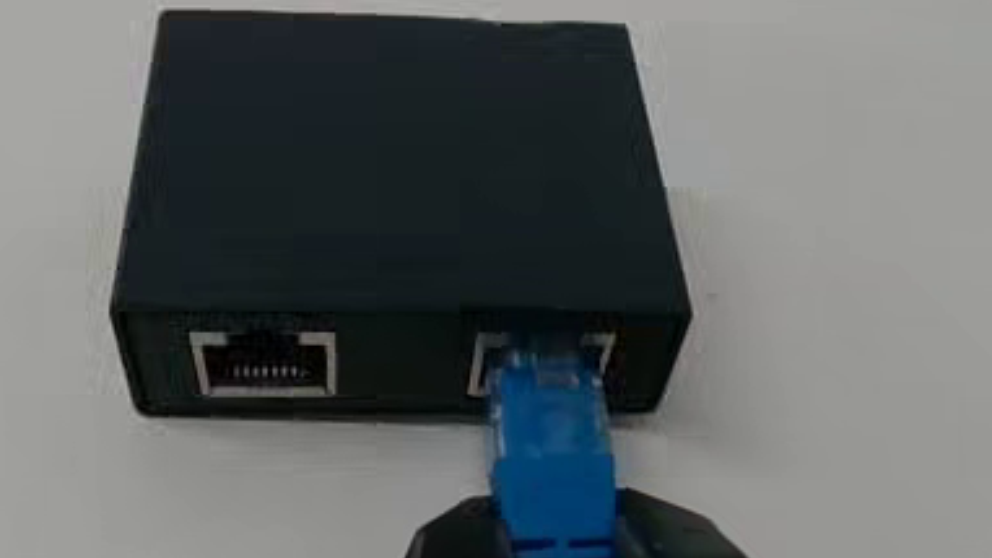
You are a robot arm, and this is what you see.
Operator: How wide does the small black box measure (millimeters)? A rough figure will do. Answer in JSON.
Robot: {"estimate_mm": 58}
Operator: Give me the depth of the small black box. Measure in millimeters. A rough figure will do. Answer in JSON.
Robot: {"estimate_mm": 110}
